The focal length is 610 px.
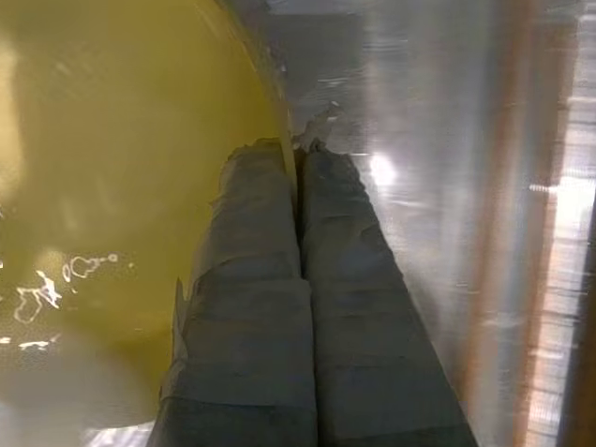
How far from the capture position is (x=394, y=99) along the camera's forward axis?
0.771 feet

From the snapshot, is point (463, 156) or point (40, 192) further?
point (463, 156)

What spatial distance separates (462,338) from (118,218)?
0.171 metres

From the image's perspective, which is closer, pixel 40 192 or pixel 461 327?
pixel 40 192

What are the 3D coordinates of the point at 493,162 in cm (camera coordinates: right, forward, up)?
(7.6, 24.8, 2.4)

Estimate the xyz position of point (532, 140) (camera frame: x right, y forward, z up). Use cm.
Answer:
(9.0, 24.5, 3.3)

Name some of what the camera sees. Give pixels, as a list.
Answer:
- bowl [22, 162]

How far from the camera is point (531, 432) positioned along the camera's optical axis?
0.278 metres

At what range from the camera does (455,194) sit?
252 millimetres

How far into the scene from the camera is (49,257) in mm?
166

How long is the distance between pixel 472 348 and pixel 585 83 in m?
0.117

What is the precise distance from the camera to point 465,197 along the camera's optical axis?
25.3cm

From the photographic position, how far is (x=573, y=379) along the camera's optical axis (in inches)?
10.55

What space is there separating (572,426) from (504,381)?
3.1 centimetres

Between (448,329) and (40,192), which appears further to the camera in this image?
(448,329)

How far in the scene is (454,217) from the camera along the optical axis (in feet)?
0.839

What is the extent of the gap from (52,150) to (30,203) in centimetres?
1.7

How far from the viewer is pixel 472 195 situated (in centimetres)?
25.3
